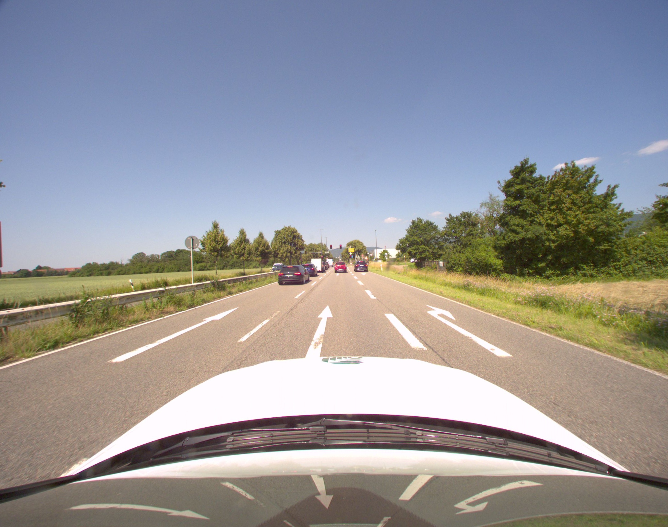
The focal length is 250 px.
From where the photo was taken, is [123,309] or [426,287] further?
[426,287]

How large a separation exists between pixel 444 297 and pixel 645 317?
5.37m

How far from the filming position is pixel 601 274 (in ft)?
72.1

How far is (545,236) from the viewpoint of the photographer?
20.3 m

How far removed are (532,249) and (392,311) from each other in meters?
20.6

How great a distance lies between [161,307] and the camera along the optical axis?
26.0ft

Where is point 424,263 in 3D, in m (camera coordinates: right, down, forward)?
(14.97, 0.19, 43.74)

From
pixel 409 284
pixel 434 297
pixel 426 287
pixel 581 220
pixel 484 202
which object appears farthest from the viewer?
pixel 484 202

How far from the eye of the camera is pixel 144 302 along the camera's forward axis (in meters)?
7.47

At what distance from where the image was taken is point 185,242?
10.8m

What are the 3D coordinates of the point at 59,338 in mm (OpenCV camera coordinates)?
(-5578, 1502, 4986)

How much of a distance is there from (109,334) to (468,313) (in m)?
9.04

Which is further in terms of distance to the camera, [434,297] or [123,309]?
[434,297]

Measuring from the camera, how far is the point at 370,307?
330 inches

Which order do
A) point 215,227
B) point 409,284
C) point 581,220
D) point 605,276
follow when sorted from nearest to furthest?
point 409,284 < point 581,220 < point 605,276 < point 215,227

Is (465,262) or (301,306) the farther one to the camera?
(465,262)

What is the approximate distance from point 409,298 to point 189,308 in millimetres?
8319

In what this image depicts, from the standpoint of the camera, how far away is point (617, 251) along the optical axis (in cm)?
2182

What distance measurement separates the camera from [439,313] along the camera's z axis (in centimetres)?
711

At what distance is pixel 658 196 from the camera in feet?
76.0

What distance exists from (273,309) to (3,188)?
15.3 metres

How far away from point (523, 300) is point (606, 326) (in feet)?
9.61

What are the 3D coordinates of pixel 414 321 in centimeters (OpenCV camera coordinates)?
(193, 150, 638)
